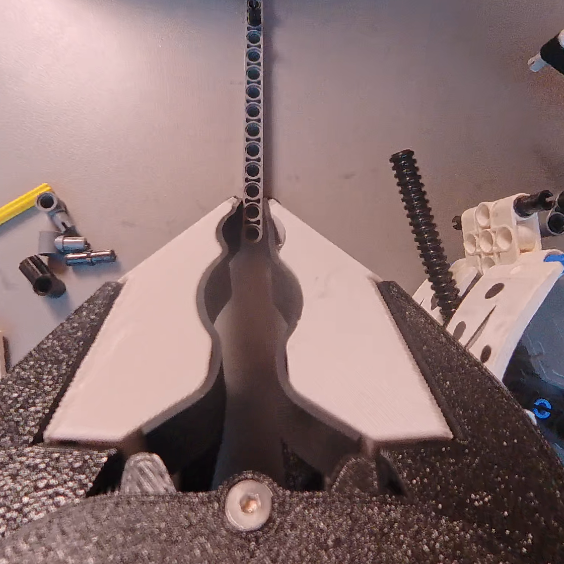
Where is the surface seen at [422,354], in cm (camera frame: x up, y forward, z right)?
(-1.3, 8.2, 2.7)

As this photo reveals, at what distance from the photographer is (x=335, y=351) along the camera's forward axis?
0.267 feet

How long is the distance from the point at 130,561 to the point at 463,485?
4.6 cm

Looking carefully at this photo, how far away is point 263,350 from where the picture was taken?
0.479 feet

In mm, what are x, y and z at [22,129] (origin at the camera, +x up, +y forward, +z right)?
(60, 145, -100)

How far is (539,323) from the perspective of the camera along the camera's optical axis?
114mm

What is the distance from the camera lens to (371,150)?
161 mm

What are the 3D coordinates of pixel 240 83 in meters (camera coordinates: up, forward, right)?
(0.083, 0.158, -0.018)

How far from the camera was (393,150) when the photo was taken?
162mm

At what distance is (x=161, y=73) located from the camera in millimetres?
154

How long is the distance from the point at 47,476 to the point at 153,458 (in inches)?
0.60

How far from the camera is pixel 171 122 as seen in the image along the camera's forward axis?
15.2 cm

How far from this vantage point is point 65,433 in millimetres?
65

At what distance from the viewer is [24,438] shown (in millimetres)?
64
